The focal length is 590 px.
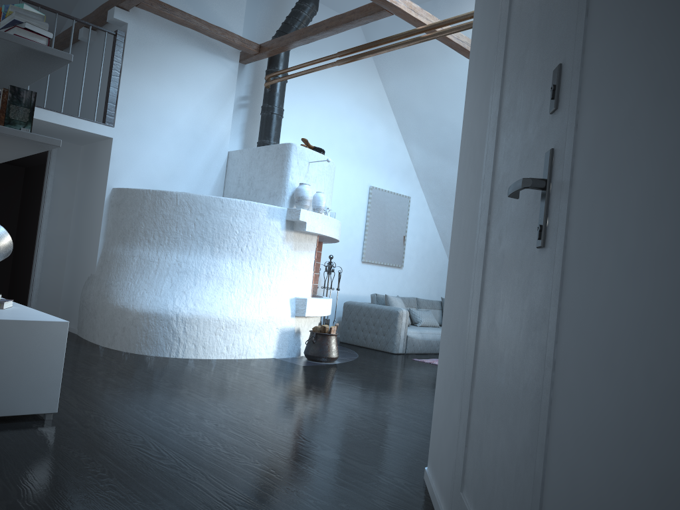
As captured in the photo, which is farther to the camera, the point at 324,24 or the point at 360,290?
the point at 360,290

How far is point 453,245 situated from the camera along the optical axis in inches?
105

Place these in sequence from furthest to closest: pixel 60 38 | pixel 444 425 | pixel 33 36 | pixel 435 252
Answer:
pixel 435 252, pixel 60 38, pixel 33 36, pixel 444 425

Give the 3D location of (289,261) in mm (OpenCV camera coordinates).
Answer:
(-549, 75, 6367)

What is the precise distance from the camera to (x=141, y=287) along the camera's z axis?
5.66m

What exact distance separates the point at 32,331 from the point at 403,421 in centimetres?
228

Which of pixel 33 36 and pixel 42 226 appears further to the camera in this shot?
pixel 42 226

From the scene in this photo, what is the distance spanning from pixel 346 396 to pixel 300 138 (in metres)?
4.62

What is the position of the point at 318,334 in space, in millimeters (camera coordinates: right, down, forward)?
(-231, 848, 6294)

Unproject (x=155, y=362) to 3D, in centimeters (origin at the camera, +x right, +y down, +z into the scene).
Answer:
(-159, 93, 507)

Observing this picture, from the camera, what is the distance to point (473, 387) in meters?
1.91

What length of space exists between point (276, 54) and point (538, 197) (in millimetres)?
6228

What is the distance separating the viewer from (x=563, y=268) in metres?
1.13

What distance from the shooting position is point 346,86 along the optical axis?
345 inches

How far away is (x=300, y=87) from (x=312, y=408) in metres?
5.37

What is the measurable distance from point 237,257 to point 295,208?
0.81 meters

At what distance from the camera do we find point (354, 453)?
9.93 feet

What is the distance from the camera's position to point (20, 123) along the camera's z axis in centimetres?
294

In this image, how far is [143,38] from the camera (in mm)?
6402

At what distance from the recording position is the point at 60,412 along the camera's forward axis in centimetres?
318

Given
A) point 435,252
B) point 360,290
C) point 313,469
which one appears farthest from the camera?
point 435,252

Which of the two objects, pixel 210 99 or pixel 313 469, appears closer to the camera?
pixel 313 469

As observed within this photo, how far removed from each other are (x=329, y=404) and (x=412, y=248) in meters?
6.06
